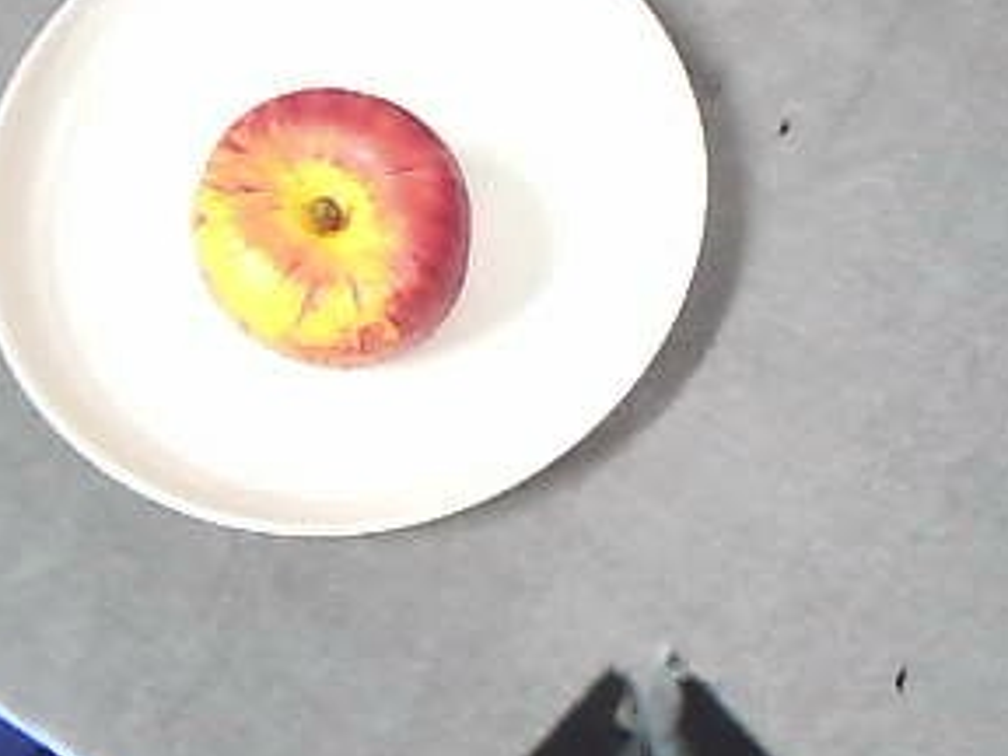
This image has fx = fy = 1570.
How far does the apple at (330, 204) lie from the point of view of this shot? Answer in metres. roughly 0.393 metres
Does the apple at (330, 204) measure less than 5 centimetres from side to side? no
